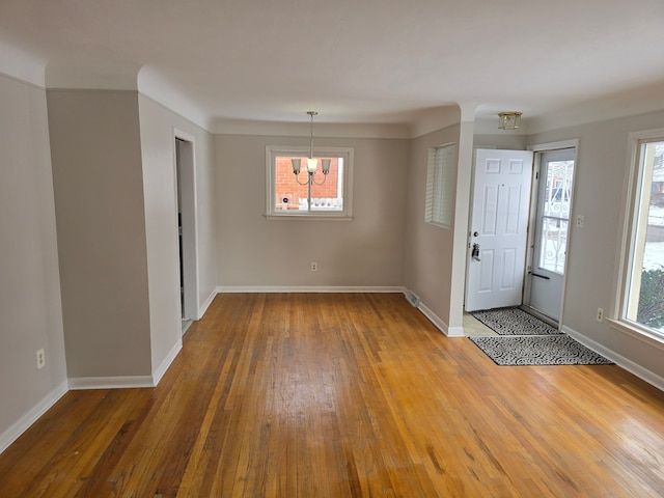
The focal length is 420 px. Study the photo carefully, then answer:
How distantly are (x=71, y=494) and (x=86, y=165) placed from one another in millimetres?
2086

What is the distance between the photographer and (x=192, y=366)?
3.66 meters

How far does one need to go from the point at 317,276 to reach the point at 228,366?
2684mm

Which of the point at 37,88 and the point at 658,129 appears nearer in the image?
the point at 37,88

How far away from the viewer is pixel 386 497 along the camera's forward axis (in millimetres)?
2146

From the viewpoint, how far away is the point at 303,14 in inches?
75.7

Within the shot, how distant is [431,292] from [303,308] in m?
1.63

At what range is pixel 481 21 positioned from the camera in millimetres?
1977

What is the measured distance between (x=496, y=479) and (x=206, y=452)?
1.66 meters

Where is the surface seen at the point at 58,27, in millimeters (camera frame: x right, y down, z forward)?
(-1420, -1150, 2170)

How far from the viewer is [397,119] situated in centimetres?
534

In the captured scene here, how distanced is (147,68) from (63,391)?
96.1 inches

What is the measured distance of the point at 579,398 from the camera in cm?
318

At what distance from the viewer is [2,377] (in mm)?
2469

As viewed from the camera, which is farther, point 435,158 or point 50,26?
point 435,158

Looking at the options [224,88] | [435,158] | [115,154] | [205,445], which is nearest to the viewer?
[205,445]

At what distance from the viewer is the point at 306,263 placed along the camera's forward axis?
6.13 meters

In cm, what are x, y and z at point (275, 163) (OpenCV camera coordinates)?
(-80, -122, 594)

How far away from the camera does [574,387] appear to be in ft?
11.0

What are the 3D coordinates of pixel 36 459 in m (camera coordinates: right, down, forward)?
(-1.69, 1.20, 2.39)

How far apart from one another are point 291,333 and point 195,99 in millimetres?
2565

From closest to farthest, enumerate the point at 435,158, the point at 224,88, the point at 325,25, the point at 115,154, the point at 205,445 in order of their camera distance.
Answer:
the point at 325,25 < the point at 205,445 < the point at 115,154 < the point at 224,88 < the point at 435,158

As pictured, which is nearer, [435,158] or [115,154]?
[115,154]
